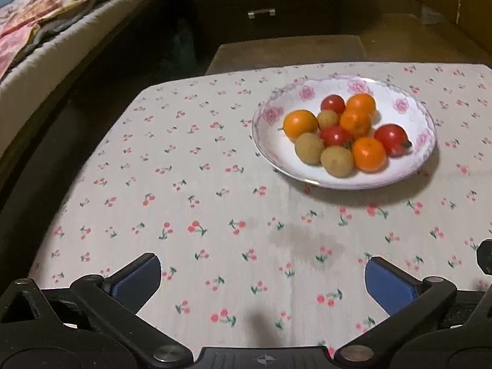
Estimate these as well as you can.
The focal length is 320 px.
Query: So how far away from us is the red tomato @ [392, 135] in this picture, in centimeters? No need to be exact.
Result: 29 cm.
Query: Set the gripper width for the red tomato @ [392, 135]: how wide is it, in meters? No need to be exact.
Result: 0.04 m.
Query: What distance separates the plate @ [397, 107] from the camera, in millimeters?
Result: 337 mm.
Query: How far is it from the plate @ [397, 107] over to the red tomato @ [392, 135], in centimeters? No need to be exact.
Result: 7 cm.
